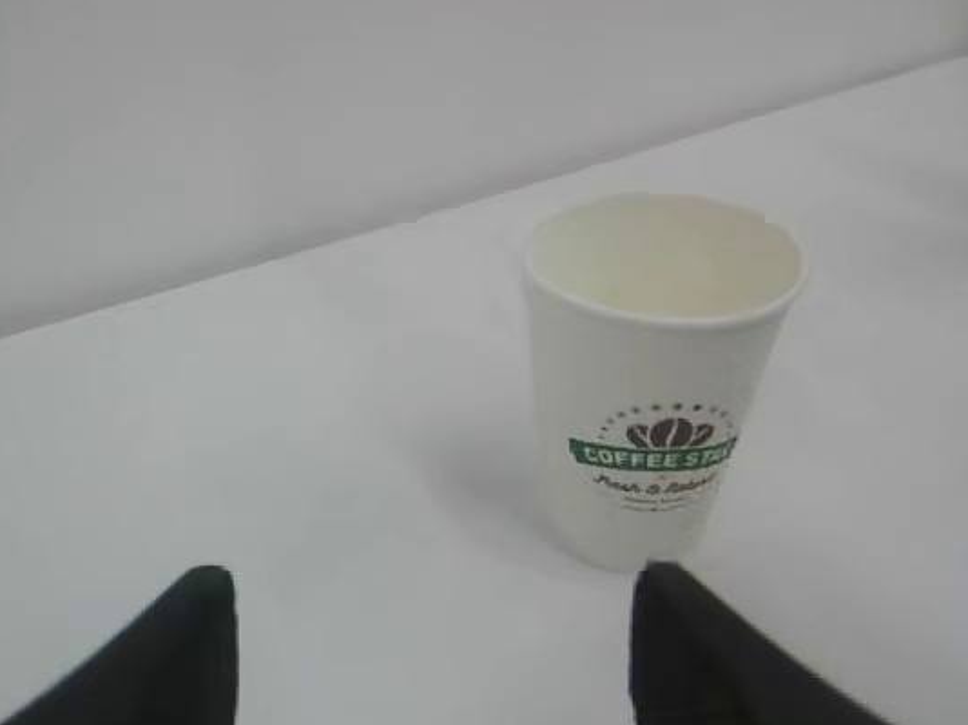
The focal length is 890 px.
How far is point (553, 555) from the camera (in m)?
0.33
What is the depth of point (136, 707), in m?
0.08
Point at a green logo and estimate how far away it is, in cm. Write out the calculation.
Position in the image: (653, 455)
Opposite edges: (582, 465), (733, 450)
Size in the image = √((733 - 582)² + (465 - 450)²) = 152 px
Real size ≈ 4.8 cm
Depth = focal length × real size / size in the image = 890 × 4.8 / 152 = 28.1 cm
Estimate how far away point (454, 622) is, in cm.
30.3
